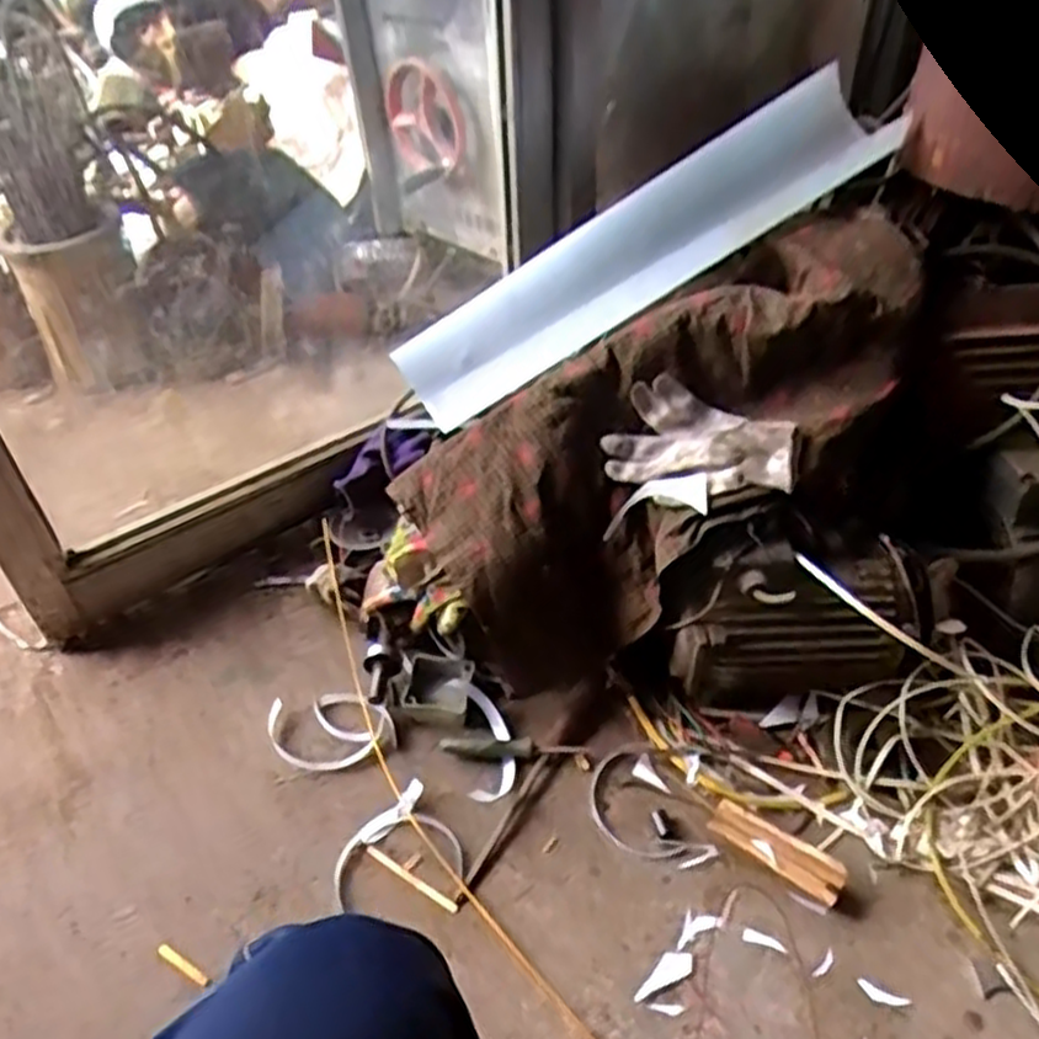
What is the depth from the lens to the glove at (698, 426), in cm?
93.6
